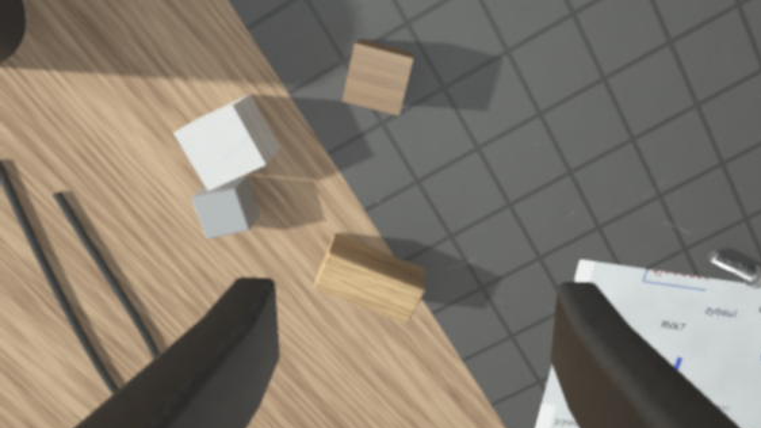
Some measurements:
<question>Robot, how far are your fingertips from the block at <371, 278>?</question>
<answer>23.6cm</answer>
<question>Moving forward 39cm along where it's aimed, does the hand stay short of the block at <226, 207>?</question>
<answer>no</answer>
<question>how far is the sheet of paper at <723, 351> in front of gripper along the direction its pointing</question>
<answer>24.9cm</answer>
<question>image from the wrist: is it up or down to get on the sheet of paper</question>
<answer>down</answer>
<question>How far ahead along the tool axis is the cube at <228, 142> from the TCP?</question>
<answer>20.9cm</answer>
